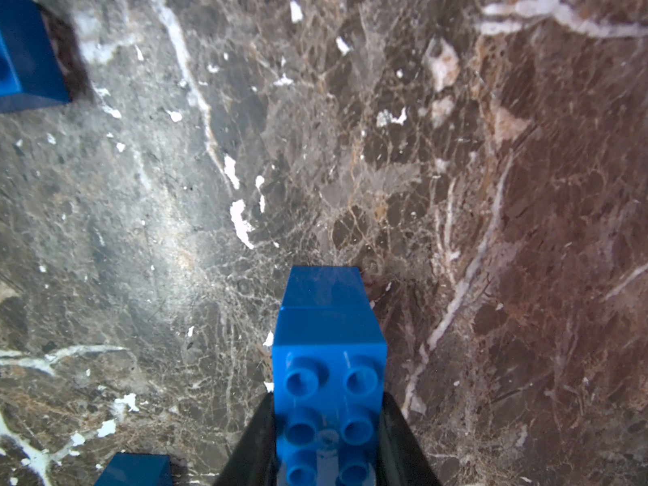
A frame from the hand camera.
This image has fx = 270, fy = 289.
As seen in the photo, which lies farther from the camera: the point at (593,407) or the point at (600,112)?
A) the point at (600,112)
B) the point at (593,407)
B)
Give me the range from the camera to the point at (276,165).
A) 11.7 cm
B) 6.7 cm
A)
What's the depth of the point at (196,109) in this frame?
A) 46.3 cm
B) 5.4 cm
C) 22.7 cm
D) 11.1 cm
D)
